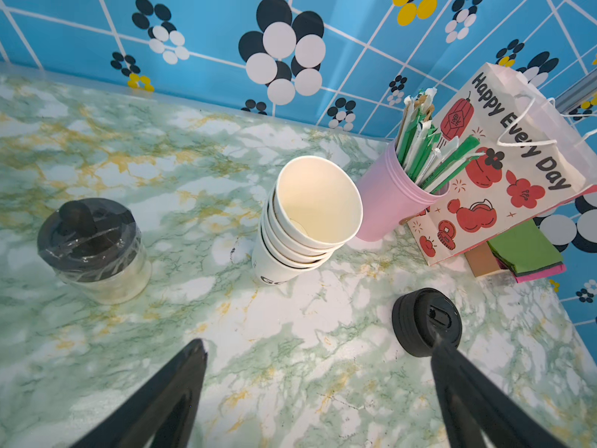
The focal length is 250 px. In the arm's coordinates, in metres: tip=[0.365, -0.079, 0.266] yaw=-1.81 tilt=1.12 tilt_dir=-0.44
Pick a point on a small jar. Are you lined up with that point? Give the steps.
Small jar: pixel (94, 248)
Going straight down, the gripper lands at: (228, 383)
Gap right in the image ≈ -0.132 m
Gap up in the image ≈ 0.077 m
Image right, in the arm's axes = (cos(yaw), sin(yaw)) = (cos(-1.81), sin(-1.81)) = (-0.237, -0.972)
Image up, in the arm's axes = (-sin(yaw), cos(yaw)) = (0.972, -0.237)
Move = gap right × image right + gap up × image up = -0.132 × (-0.237, -0.972) + 0.077 × (0.972, -0.237) = (0.106, 0.110) m
Goal = tip + move = (0.365, -0.079) + (0.106, 0.110) = (0.471, 0.031) m
Distance to move = √(0.106² + 0.110²) = 0.153 m
Lined up (within 0.02 m)? 0.153 ≥ 0.02, so no
